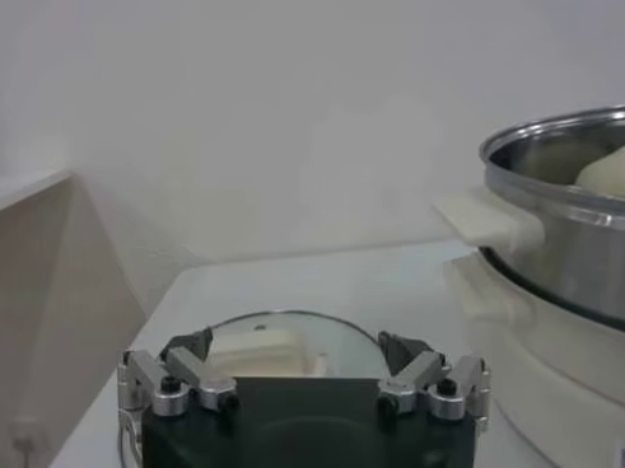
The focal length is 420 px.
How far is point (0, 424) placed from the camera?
3.003ft

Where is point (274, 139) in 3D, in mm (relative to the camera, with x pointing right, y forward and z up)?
(-60, 643, 146)

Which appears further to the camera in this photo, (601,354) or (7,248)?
(7,248)

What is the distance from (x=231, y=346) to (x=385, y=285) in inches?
10.20

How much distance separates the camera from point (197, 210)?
692 millimetres

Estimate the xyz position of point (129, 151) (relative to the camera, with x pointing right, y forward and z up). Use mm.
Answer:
(-299, 661, 134)

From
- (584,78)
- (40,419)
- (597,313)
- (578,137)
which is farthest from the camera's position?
(40,419)

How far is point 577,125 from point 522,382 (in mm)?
240

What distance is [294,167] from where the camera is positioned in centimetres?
65.8

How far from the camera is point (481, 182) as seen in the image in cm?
65.3

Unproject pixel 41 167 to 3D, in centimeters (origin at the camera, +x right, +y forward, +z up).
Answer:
(-46.3, 67.8, 11.4)

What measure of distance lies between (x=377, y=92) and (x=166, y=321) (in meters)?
0.443

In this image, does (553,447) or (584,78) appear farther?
(584,78)

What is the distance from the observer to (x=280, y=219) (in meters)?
0.691

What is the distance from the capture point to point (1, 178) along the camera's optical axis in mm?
667

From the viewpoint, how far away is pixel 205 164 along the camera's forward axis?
66.3 cm

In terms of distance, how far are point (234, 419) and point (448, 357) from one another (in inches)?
13.77

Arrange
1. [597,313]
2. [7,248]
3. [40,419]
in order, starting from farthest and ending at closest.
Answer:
[40,419]
[7,248]
[597,313]

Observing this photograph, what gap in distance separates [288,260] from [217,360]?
30.6 cm

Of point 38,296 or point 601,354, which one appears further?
point 38,296

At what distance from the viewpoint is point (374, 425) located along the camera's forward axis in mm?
138

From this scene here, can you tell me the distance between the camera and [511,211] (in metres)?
0.271

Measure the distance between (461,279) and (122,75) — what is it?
56.8 cm
